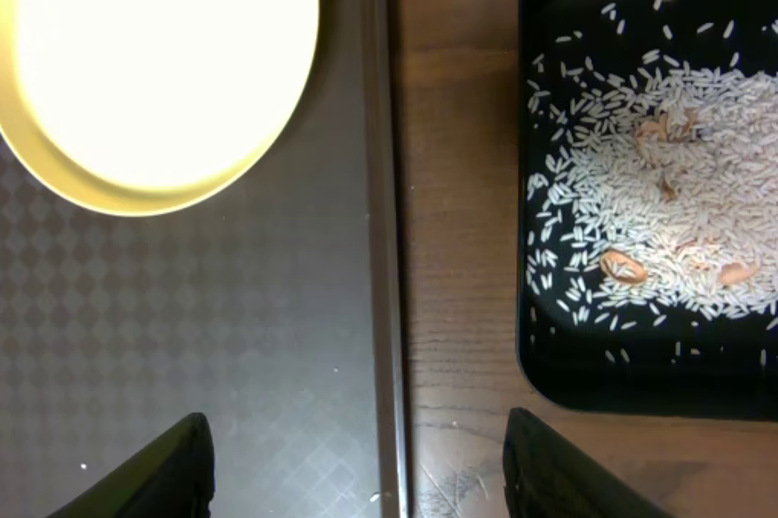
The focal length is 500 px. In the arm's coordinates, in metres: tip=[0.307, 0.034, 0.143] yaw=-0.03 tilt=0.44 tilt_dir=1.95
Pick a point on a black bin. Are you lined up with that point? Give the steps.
Black bin: at (673, 367)
Going straight down, the gripper lands at: (407, 337)
Error right in the picture ≈ 0.118 m
Error up in the picture ≈ -0.009 m
Picture right, in the arm's axes = (cos(yaw), sin(yaw)) = (cos(-0.03), sin(-0.03)) = (1.000, -0.030)
Picture up, in the arm's axes = (-sin(yaw), cos(yaw)) = (0.030, 1.000)
Move = error right × picture right + error up × picture up = 0.118 × (1.000, -0.030) + (-0.009) × (0.030, 1.000) = (0.118, -0.013) m
Goal = tip + move = (0.307, 0.034) + (0.118, -0.013) = (0.425, 0.021) m
Length of the move = √(0.118² + (-0.013)²) = 0.119 m
Lined up (within 0.02 m)? 0.119 ≥ 0.02, so no
